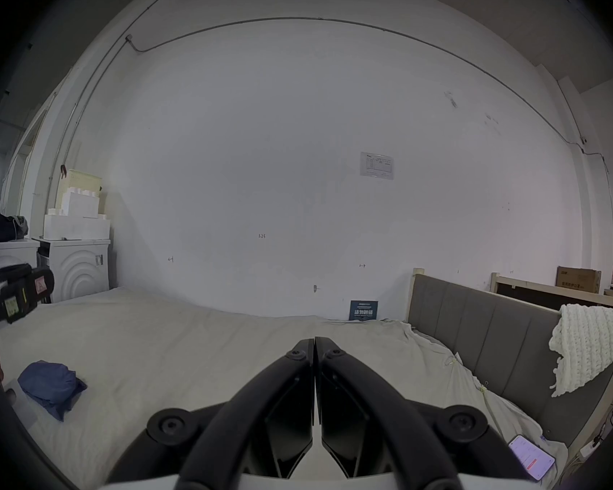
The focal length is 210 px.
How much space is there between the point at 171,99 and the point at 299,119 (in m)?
1.172

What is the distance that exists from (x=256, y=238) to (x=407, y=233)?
3.050 feet

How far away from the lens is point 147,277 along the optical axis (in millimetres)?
1200

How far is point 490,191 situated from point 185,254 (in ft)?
7.611

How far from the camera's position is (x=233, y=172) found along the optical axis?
1.196 metres

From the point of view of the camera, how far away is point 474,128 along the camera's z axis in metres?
1.173

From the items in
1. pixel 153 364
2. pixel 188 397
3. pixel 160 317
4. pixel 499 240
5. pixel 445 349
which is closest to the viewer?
pixel 188 397

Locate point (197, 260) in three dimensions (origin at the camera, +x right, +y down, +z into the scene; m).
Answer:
(-0.695, 0.094, 1.196)

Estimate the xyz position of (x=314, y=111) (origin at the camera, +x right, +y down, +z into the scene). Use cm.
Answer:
(4.2, -89.9, 119.1)

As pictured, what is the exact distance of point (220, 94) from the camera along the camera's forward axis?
3.925ft

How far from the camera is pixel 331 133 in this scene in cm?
118.9

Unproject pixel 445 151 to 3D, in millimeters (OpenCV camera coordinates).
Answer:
(1014, -706, 1179)

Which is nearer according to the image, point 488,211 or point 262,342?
point 262,342

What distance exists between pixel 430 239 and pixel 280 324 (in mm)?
1064

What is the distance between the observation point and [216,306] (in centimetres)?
119.0

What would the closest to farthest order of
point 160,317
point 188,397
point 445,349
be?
1. point 188,397
2. point 445,349
3. point 160,317

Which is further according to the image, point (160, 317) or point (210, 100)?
point (210, 100)

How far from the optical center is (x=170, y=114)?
3.936ft

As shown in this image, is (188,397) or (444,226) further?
(444,226)

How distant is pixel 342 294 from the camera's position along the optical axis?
1188 mm

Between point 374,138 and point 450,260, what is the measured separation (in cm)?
98.2

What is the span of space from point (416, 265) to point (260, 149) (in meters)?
1.232

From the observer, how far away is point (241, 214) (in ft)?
3.921
